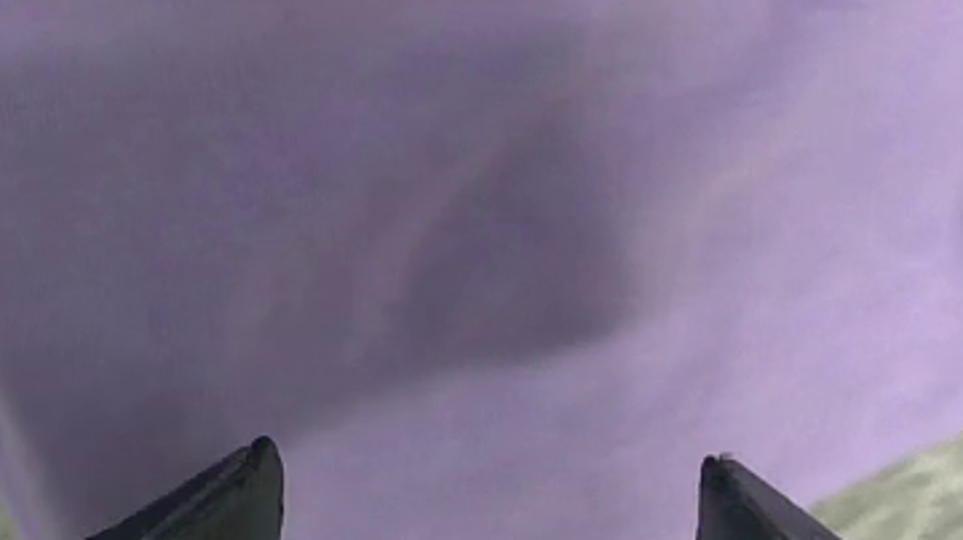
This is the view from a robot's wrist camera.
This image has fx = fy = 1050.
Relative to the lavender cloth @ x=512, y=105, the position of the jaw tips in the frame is lower.
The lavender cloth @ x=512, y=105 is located 2 inches from the end effector's fingertips.
